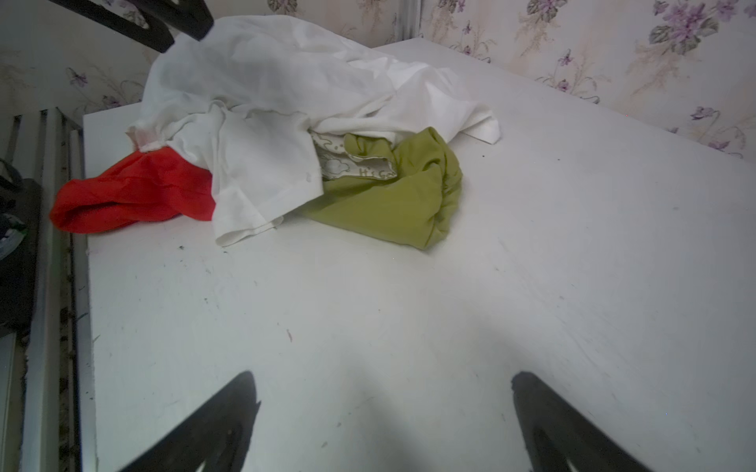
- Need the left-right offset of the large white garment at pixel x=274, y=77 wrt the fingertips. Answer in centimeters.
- Left by 11.4cm
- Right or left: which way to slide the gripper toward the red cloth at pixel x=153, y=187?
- Left
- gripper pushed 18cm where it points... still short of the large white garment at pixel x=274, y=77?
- Yes
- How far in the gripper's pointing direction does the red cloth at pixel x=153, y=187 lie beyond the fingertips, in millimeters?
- 180mm
